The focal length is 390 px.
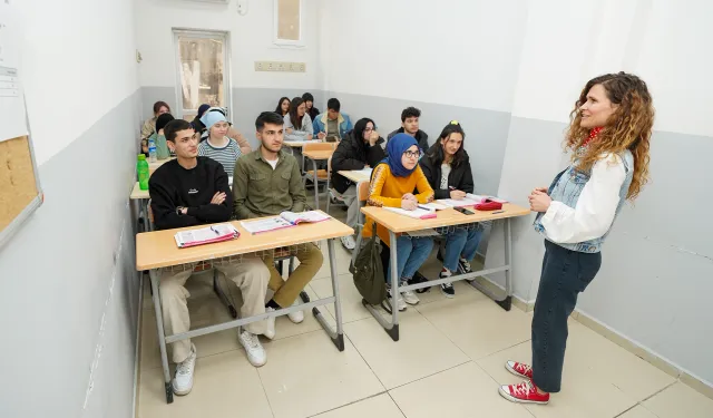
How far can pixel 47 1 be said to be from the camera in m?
0.99

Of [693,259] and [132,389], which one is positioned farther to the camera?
[693,259]

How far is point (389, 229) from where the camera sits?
7.91ft

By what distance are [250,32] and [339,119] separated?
217 cm

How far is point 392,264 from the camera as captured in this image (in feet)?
8.33

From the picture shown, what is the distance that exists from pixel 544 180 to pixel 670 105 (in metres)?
0.79

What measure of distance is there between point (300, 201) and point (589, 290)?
215 cm

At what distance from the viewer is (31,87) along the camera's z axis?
801 mm

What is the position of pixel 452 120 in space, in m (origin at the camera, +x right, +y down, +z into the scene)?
(0.88, -0.80, 3.58)

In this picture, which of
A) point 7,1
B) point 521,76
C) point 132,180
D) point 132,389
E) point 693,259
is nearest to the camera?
point 7,1

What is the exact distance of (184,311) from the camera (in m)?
2.09

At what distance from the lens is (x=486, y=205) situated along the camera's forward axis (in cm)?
277

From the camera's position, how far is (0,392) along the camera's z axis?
53 centimetres

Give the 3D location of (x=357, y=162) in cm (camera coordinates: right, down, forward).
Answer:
(1, -47, 397)

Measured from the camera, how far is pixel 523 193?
2.89 m

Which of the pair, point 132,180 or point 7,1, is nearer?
point 7,1

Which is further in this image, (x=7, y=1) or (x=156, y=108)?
(x=156, y=108)

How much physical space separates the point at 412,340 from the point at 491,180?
1743mm

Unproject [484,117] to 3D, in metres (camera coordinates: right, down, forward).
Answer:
(1.15, -0.83, 3.55)

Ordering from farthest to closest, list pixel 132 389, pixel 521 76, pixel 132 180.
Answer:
pixel 132 180, pixel 521 76, pixel 132 389

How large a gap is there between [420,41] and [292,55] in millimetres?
3094

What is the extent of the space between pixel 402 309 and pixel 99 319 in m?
2.03

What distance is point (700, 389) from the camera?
2.27 meters
